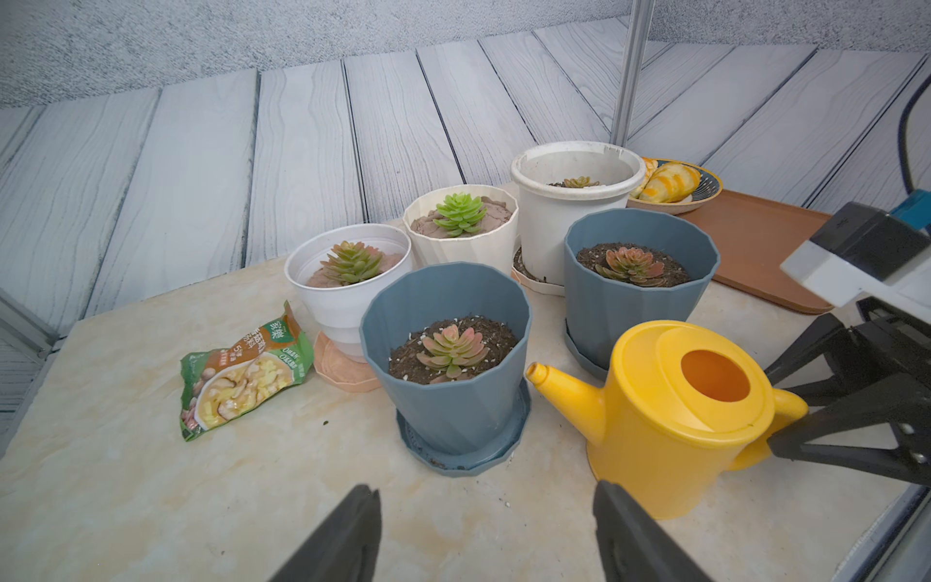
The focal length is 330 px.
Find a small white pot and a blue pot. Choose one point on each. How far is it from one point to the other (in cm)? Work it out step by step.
Small white pot: pixel (337, 306), depth ≈ 31.4 cm
Blue pot: pixel (606, 304), depth ≈ 29.5 cm
Offset in the image plane ≈ 25.1 cm
Depth offset = 31.4 − 29.5 = 1.9 cm
Total distance = √(offset in the image plane² + depth offset²) = √(25.1² + 1.9²) = 25.2 cm
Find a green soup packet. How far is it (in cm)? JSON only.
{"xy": [237, 377], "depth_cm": 36.4}
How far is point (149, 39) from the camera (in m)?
0.411
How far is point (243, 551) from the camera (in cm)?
25.9
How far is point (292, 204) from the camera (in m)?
0.569
